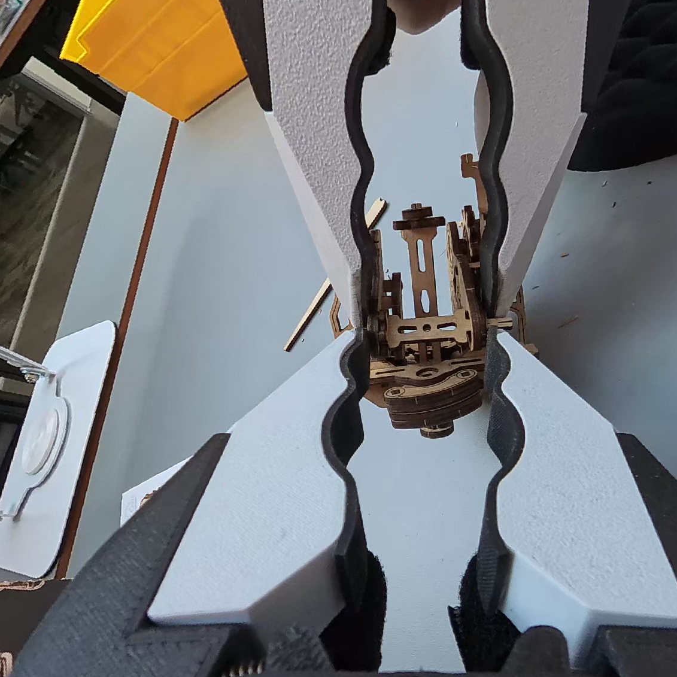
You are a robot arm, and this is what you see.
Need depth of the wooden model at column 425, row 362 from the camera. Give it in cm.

~15.8 centimeters.

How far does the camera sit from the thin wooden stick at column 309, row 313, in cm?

~29.5 centimeters.

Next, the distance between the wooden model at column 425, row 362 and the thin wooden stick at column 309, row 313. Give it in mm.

~145 millimeters.

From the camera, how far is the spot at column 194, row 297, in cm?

~41.1 centimeters.

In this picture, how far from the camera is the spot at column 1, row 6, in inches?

~83.8 inches.

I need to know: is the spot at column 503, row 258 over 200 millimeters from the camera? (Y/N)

N.

